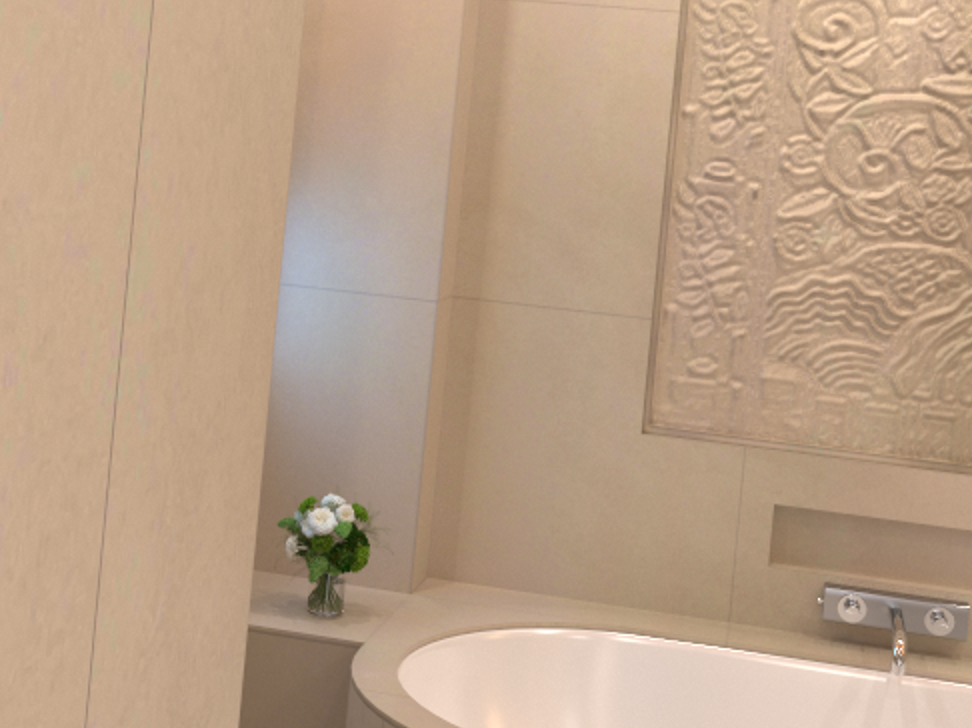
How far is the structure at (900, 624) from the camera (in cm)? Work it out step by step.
Edge pixels: (821, 614), (968, 634)
True span ≈ 28.7 cm
Span in pixels = sqrt((968 - 821)^2 + (634 - 614)^2) = 148 px
Focal length ≈ 1770 px
Depth = focal length * true span / span in pixels = 1770 * 28.7 / 148 = 343.2 cm
